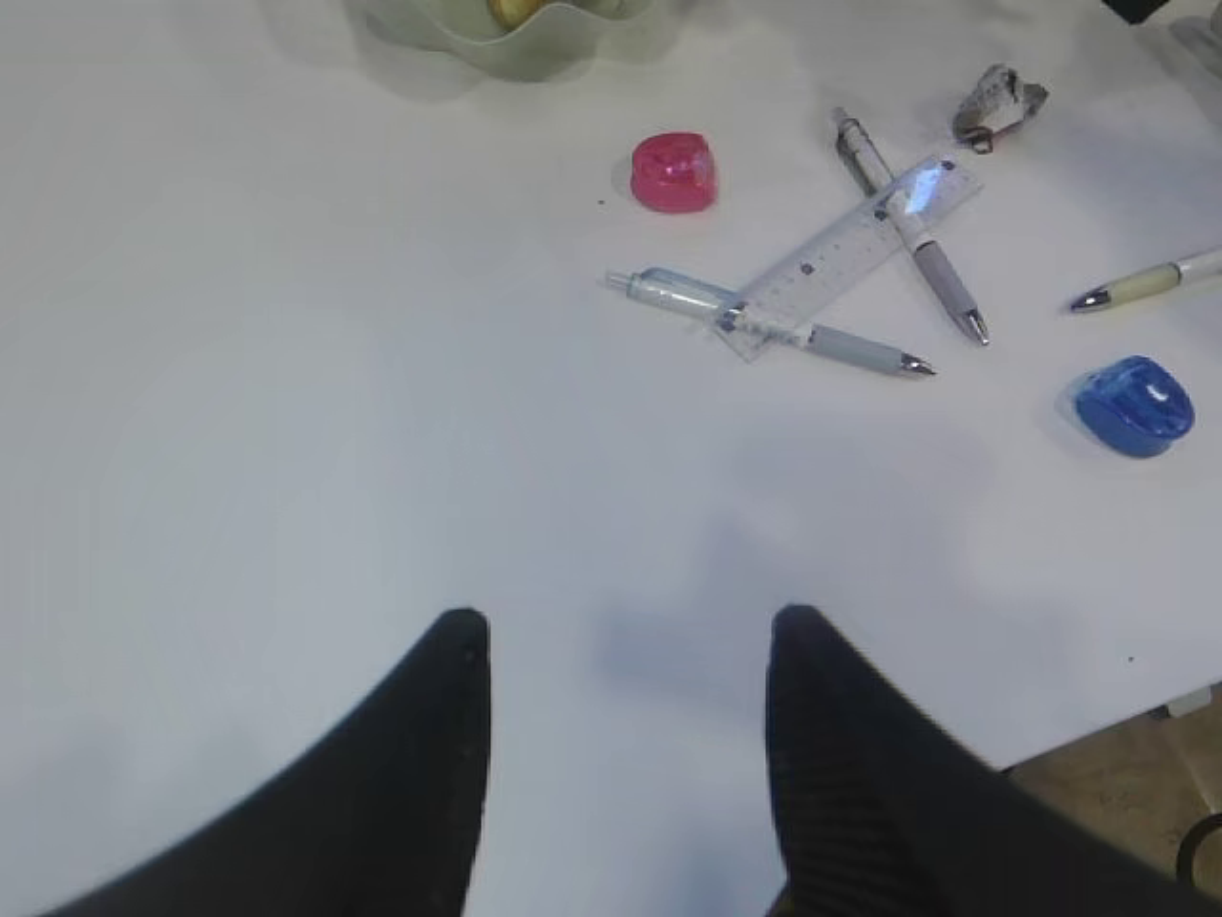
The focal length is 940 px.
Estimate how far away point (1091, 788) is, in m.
0.456
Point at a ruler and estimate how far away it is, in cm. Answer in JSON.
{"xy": [829, 262], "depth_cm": 43.1}
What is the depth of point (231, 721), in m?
0.331
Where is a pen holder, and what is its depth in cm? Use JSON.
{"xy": [482, 39], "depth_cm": 48.7}
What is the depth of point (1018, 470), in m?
0.393
